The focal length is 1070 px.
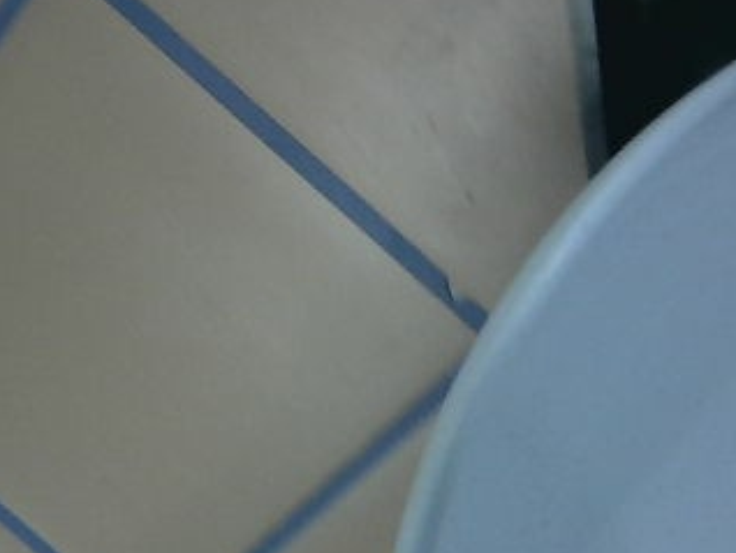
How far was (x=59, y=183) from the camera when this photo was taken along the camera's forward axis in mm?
434

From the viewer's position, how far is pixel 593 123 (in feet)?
1.030

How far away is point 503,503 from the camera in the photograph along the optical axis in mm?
189

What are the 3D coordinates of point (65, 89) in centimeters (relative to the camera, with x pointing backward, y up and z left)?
(-42.1, 7.4, 11.9)

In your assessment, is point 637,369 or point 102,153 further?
point 102,153

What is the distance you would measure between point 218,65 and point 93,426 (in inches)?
6.74

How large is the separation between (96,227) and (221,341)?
0.228 feet

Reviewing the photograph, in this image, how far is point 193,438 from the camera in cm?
45.8

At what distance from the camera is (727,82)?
17.3cm

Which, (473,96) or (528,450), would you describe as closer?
(528,450)

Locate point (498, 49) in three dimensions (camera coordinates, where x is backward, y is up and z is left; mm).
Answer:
(-383, 79, -45)

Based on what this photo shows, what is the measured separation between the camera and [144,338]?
44.8 centimetres

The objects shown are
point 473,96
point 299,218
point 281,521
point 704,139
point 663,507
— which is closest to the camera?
point 704,139

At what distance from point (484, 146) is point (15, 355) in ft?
0.736

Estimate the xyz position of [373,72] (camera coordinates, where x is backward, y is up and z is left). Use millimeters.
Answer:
(-395, 74, -2)

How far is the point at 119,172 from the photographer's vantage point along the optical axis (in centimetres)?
42.7

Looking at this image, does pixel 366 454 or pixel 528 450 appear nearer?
pixel 528 450

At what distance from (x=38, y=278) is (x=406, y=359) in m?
0.160

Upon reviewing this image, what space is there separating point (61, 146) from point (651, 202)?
29.9 cm

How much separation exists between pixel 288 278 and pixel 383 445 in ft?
0.262

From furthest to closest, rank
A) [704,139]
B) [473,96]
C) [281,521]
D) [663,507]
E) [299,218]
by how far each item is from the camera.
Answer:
[281,521] → [299,218] → [473,96] → [663,507] → [704,139]

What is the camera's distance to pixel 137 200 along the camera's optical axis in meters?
0.429

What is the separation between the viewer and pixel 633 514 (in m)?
0.206
